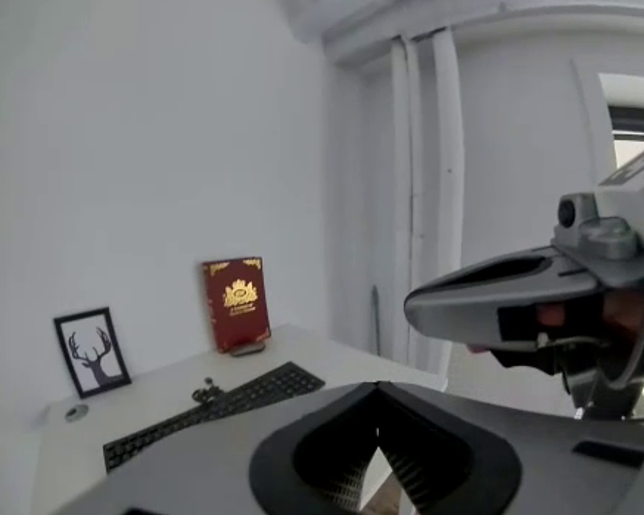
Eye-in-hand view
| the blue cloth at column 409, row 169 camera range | Not found. |
| nearest to cam (the spot at pixel column 385, row 318|the spot at pixel column 239, row 322) | The spot at pixel column 239, row 322. |
